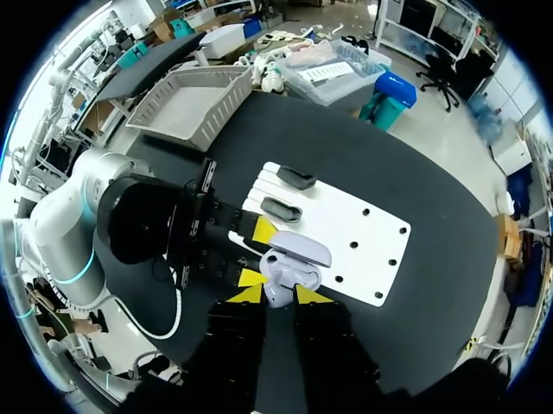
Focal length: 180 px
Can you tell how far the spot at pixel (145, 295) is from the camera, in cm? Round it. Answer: about 31 cm
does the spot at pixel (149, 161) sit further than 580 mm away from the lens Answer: no
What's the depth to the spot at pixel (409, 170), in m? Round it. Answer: about 0.31 m
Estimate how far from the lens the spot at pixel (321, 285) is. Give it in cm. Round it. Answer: about 28 cm
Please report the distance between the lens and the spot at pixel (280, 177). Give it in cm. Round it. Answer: about 30 cm
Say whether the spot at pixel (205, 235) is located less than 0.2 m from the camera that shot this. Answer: no
